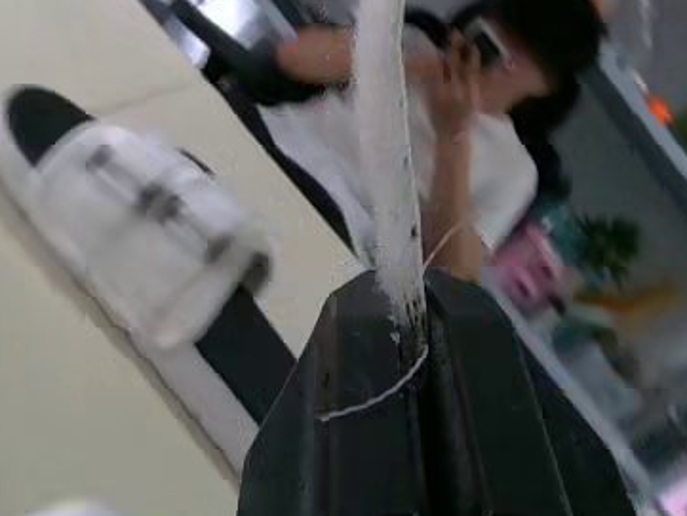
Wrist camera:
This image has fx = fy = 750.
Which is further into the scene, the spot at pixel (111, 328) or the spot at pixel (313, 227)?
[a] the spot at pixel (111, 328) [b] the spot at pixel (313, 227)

b

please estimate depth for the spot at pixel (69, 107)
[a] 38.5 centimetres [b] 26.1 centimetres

a

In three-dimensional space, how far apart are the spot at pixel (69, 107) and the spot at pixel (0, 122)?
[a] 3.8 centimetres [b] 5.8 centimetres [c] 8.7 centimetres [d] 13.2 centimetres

a

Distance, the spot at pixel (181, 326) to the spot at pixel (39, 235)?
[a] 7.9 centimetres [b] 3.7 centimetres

a

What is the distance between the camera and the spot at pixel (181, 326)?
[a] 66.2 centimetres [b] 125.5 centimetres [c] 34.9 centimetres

c

